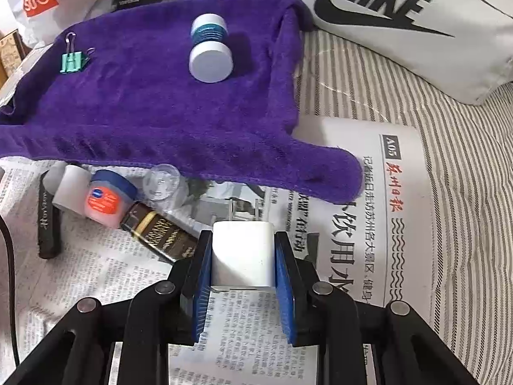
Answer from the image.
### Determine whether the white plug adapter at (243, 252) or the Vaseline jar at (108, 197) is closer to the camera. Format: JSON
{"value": "white plug adapter"}

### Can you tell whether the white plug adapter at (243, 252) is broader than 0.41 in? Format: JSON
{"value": true}

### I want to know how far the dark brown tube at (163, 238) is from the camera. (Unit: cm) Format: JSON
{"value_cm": 14.8}

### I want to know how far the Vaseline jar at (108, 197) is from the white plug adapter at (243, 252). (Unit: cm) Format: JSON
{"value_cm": 10.6}

